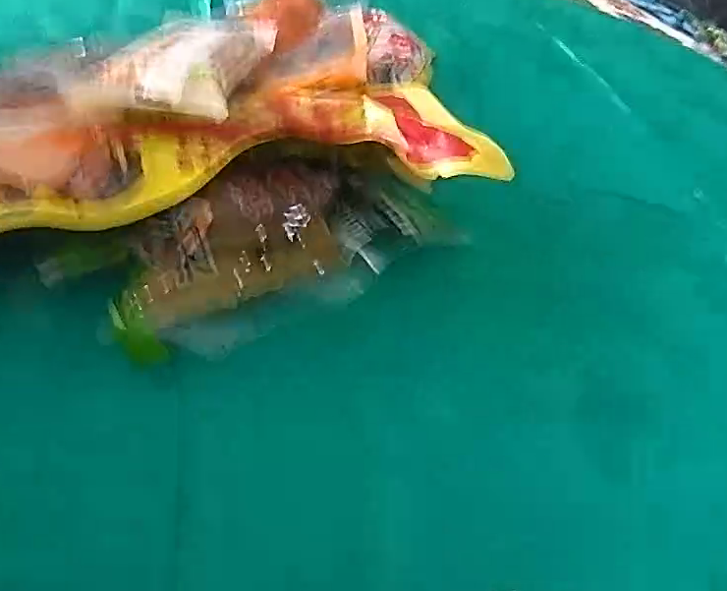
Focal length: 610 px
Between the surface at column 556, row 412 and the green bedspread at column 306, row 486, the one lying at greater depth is the surface at column 556, row 412.
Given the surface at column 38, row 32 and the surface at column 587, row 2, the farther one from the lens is the surface at column 587, row 2.
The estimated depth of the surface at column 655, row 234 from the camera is 245 millimeters.
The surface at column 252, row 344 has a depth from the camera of 154 millimeters.
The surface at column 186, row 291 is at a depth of 142 millimeters.
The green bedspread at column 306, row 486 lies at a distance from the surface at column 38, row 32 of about 290 millimeters.
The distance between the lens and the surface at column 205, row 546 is 114 millimeters.
